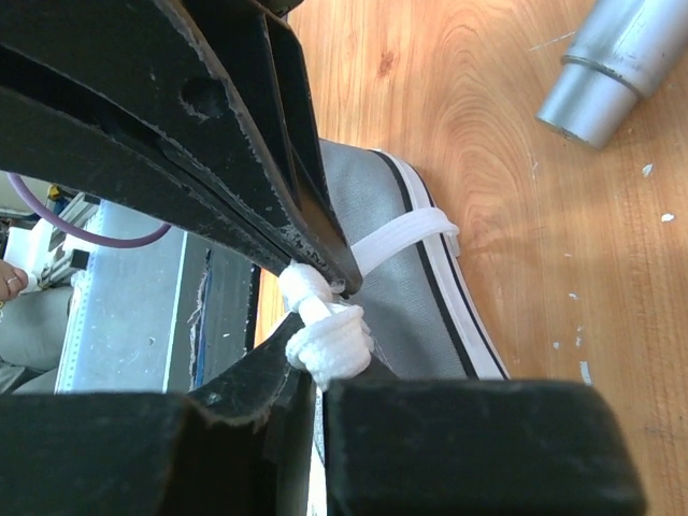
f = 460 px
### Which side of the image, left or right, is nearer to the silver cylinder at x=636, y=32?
right

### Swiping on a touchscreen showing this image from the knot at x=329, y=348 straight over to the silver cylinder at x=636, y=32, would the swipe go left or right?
right

